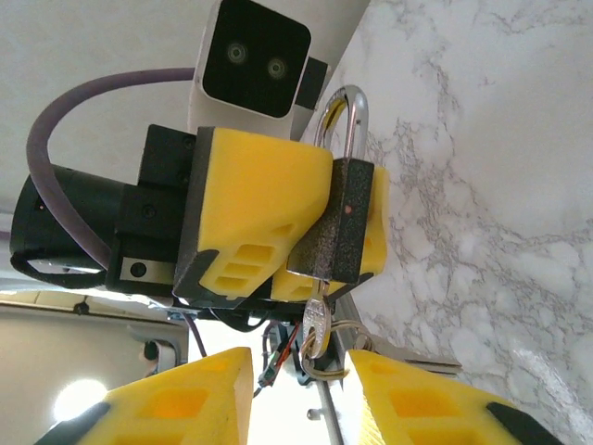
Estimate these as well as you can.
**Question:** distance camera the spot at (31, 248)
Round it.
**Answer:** Around 18cm.

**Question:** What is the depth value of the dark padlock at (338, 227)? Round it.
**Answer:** Its depth is about 8cm.

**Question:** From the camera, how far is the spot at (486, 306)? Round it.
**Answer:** 23cm.

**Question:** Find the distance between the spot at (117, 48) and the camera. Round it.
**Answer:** Maybe 51cm.

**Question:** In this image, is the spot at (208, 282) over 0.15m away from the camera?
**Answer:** no

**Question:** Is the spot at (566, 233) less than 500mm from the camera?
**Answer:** yes

